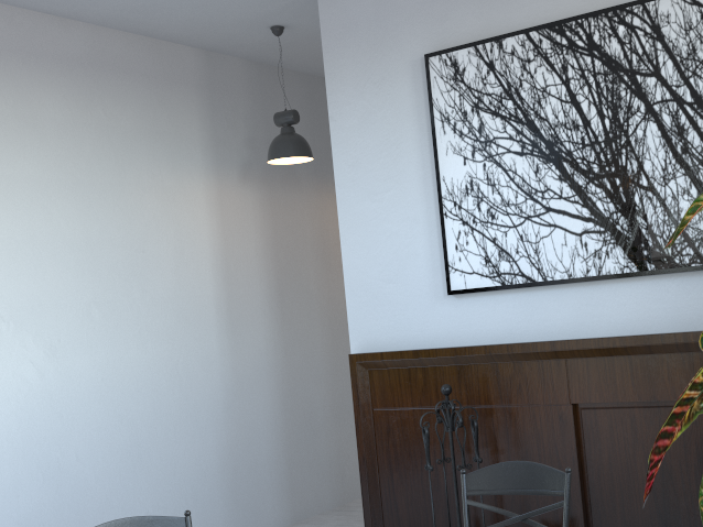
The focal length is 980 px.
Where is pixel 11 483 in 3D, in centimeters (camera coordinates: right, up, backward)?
(-176, -114, -523)

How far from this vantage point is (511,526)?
4.89m

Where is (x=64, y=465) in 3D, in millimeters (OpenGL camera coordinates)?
(-1565, -1111, -5495)

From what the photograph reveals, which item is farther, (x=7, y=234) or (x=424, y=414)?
(x=7, y=234)

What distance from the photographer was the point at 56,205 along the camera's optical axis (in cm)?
563

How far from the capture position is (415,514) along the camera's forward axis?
5232 mm

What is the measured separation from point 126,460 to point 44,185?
165cm

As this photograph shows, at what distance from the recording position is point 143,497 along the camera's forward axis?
5.90 metres

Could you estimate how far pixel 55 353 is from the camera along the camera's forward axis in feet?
18.1

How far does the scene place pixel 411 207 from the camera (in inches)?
207

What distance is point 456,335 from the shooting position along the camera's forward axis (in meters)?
5.10

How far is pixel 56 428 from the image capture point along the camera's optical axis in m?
5.48

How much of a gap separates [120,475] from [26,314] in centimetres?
111

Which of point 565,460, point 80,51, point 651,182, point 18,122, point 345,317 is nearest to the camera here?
point 651,182

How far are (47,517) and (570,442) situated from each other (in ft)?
9.23

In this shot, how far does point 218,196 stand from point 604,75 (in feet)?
9.87

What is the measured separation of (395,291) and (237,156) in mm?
2044

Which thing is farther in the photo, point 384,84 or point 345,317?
point 345,317

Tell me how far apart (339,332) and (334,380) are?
1.22 ft

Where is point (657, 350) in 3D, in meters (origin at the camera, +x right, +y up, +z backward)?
(1.41, -0.40, -4.40)

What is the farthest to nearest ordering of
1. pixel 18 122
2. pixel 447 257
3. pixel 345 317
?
pixel 345 317, pixel 18 122, pixel 447 257

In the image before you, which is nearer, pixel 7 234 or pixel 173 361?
pixel 7 234

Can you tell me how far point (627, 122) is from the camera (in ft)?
14.7
